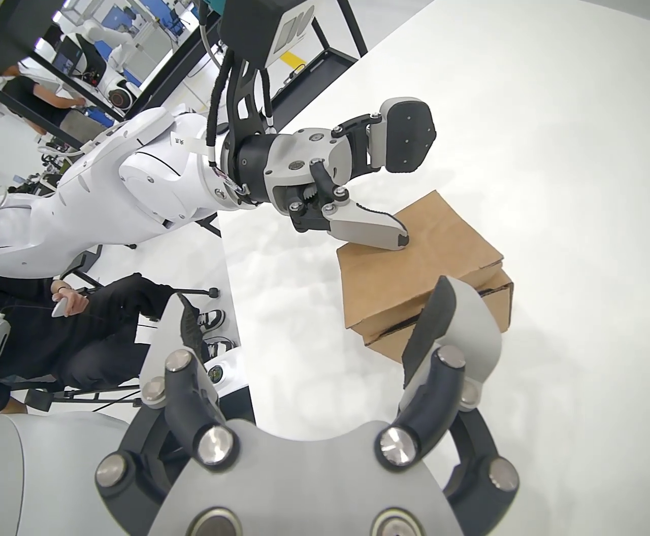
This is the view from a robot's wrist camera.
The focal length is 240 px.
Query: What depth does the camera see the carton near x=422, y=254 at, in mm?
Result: 143 millimeters.
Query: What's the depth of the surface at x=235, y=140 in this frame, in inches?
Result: 7.9 inches.
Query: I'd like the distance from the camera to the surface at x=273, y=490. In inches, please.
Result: 2.0 inches.
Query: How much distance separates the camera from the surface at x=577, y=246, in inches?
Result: 6.9 inches.
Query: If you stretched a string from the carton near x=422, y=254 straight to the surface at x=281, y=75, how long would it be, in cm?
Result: 224.7 centimeters.
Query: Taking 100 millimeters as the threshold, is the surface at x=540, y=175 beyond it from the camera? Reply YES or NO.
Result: YES.
